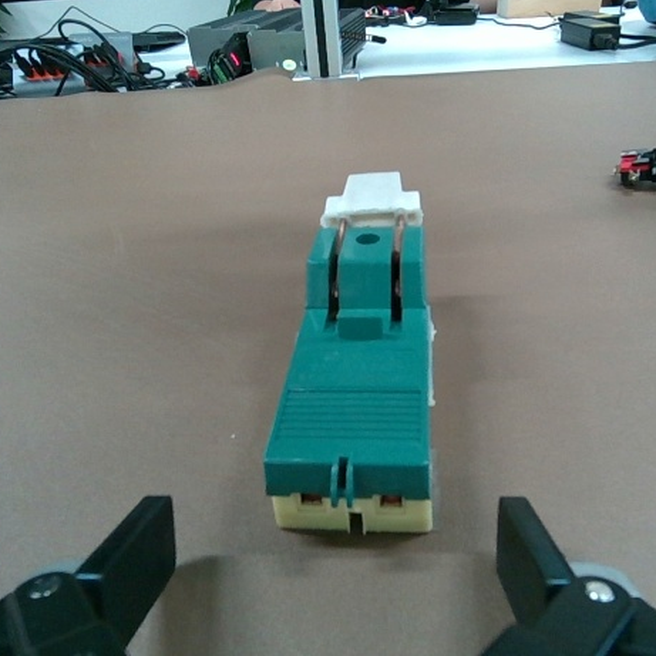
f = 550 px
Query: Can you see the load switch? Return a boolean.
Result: True
